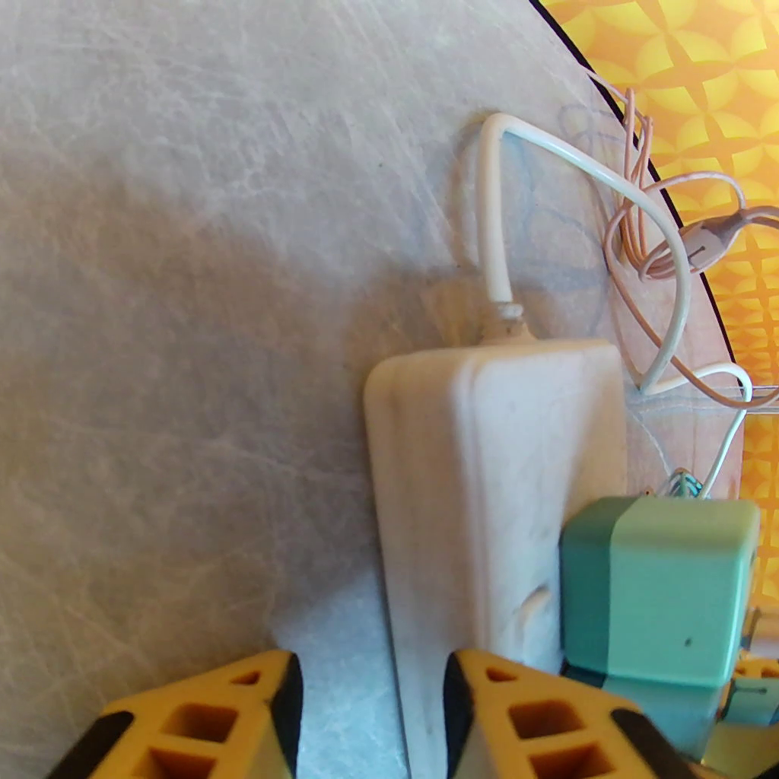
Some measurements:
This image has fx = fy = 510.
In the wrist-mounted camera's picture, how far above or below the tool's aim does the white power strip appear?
0.037 meters up
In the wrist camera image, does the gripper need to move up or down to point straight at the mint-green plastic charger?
Up
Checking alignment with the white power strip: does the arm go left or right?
Right
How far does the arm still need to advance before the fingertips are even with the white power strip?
0.013 meters
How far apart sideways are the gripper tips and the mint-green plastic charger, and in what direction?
0.066 meters to the right
